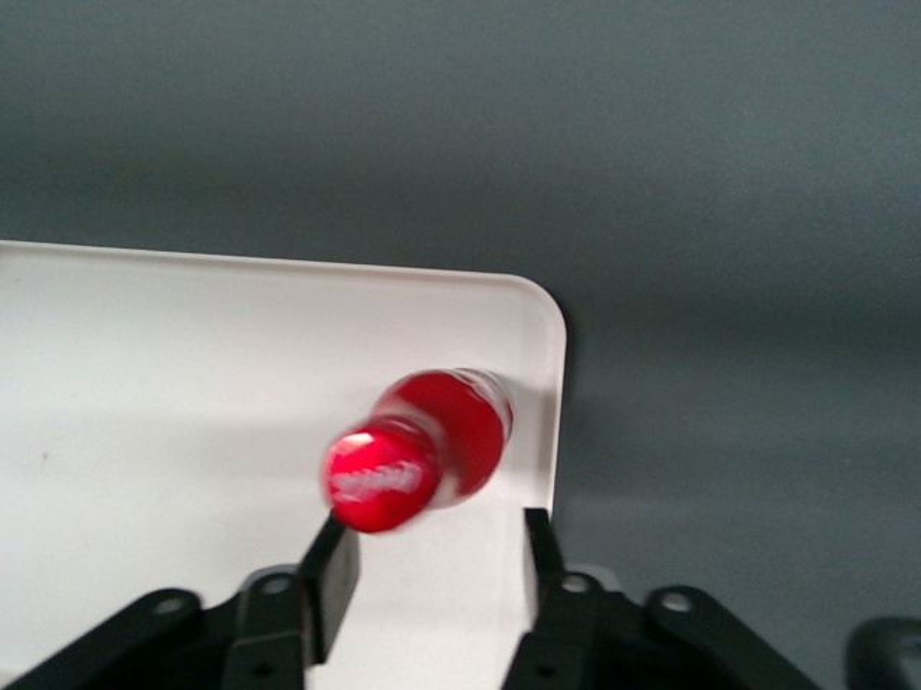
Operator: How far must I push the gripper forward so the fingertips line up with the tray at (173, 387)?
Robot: Approximately 17.5 cm.
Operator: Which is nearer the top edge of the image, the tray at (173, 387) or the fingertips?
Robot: The tray at (173, 387) is nearer the top of the image than the fingertips.
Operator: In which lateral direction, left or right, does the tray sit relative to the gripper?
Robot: Left, judging by the image.
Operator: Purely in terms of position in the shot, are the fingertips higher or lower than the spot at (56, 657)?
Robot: The fingertips are higher in the shot.
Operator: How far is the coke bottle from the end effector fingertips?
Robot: 3.8 cm.
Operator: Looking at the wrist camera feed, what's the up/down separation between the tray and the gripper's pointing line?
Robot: Nudge it 0.6 cm up.
